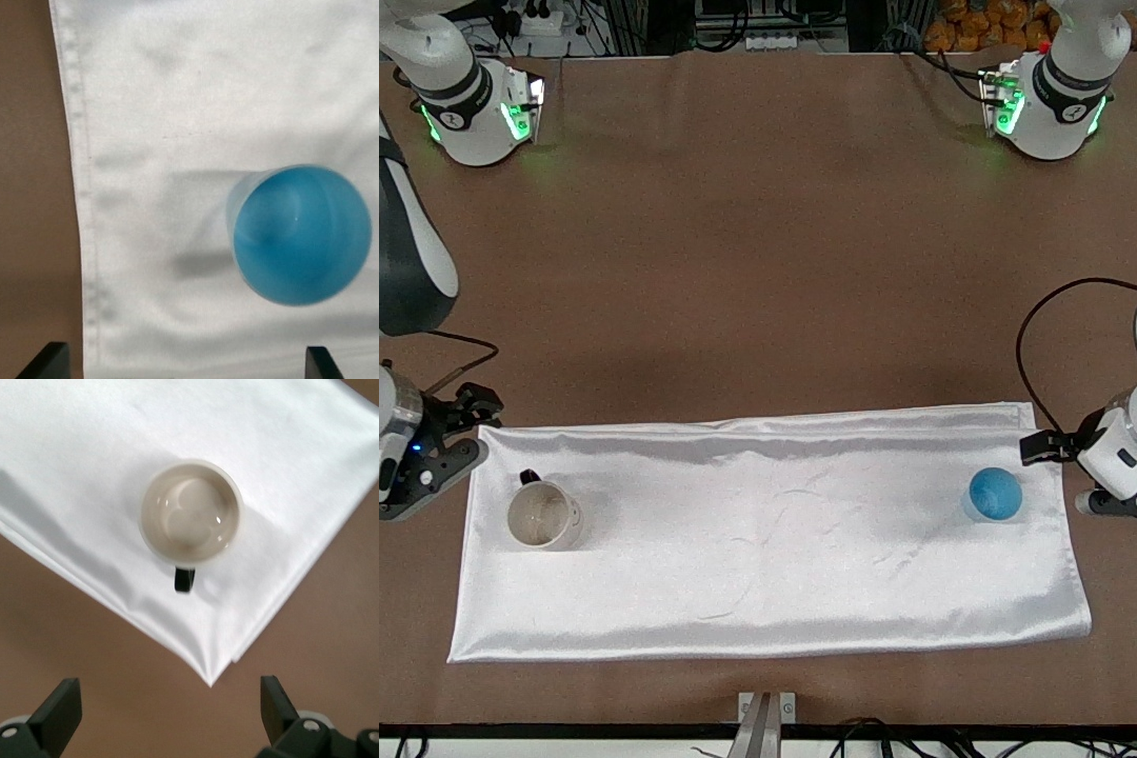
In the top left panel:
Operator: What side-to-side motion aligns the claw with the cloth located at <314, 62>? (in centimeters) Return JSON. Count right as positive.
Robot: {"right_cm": 8.0}
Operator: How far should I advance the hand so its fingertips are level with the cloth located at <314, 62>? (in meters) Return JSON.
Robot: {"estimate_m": 0.127}
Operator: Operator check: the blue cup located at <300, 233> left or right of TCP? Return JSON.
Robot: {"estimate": "right"}
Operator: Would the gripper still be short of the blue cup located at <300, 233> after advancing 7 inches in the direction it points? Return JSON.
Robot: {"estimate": false}
